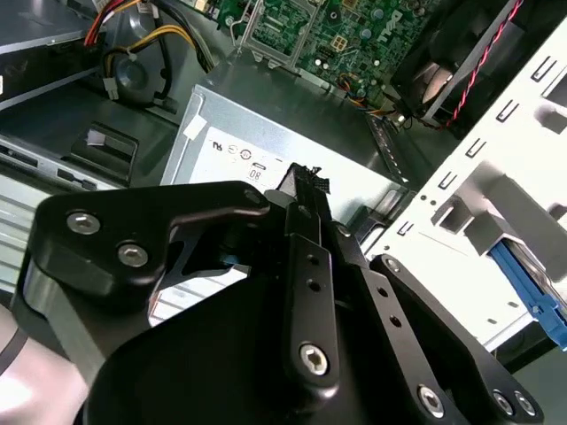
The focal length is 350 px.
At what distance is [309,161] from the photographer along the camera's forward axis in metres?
0.21

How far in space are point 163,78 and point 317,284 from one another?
31.1 cm

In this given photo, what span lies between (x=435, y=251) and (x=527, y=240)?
13.1 cm

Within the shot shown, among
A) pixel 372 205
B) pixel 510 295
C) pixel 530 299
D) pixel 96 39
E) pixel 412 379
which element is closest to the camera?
pixel 412 379

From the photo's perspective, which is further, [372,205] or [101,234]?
[372,205]

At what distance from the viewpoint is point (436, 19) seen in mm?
241

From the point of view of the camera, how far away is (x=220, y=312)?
2.94 inches

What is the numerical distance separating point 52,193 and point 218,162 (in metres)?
0.11

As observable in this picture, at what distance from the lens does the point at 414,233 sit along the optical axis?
0.702 ft

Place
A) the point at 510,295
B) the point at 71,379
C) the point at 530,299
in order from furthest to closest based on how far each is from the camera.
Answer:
1. the point at 510,295
2. the point at 71,379
3. the point at 530,299

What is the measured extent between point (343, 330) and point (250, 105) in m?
0.15

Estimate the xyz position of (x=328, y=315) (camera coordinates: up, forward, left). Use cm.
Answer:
(-2.3, 7.5, -1.0)

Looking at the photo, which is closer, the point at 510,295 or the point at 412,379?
the point at 412,379

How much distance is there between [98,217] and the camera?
0.251 ft

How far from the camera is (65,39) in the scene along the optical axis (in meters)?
0.26

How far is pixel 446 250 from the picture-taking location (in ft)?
1.43

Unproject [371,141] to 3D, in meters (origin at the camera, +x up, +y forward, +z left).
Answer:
(0.052, 0.261, -0.067)

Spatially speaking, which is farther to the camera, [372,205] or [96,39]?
[96,39]

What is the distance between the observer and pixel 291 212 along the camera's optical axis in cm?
11.7

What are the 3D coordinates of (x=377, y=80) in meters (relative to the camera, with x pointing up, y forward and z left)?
(0.116, 0.311, -0.085)

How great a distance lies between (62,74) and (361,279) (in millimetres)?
284

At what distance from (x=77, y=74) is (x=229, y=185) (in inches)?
10.04

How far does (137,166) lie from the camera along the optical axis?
26.7 centimetres
